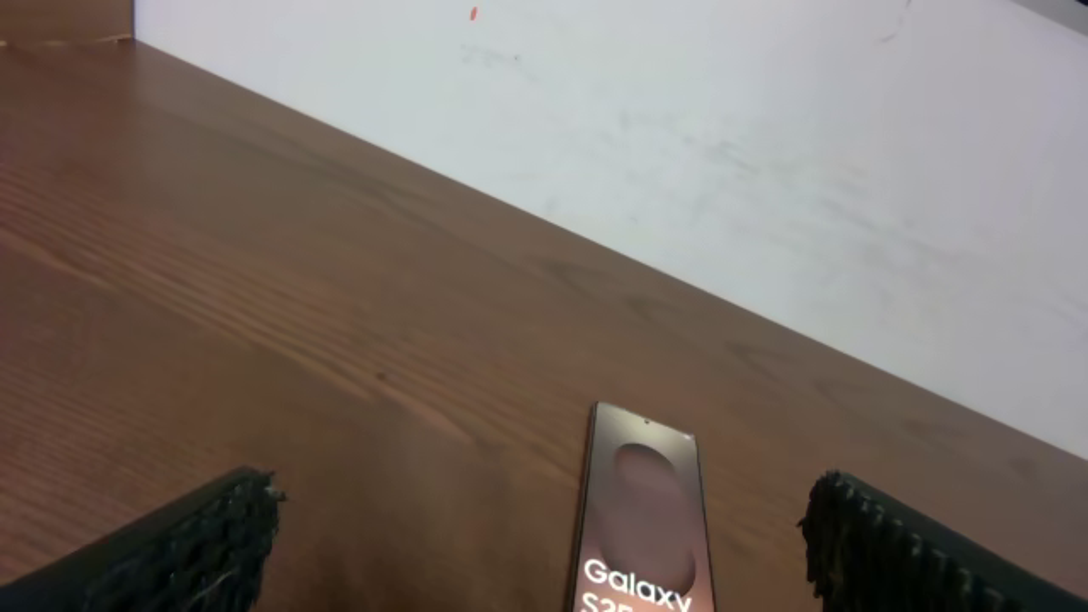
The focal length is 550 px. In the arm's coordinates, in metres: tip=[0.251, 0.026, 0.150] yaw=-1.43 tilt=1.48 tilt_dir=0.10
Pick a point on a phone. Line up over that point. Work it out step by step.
Phone: pixel (640, 572)
Where the gripper would land: below the image
Gap right in the image ≈ 0.114 m
Gap up in the image ≈ 0.105 m
Image right, in the arm's axes = (cos(yaw), sin(yaw)) = (cos(-1.43), sin(-1.43)) = (0.140, -0.990)
Image up, in the arm's axes = (-sin(yaw), cos(yaw)) = (0.990, 0.140)
Move = gap right × image right + gap up × image up = 0.114 × (0.140, -0.990) + 0.105 × (0.990, 0.140) = (0.120, -0.098) m
New position = tip + move = (0.251, 0.026) + (0.120, -0.098) = (0.371, -0.072) m
Distance to move = √(0.120² + (-0.098)²) = 0.155 m
Already lined up (within 0.02 m)? 0.155 ≥ 0.02, so no
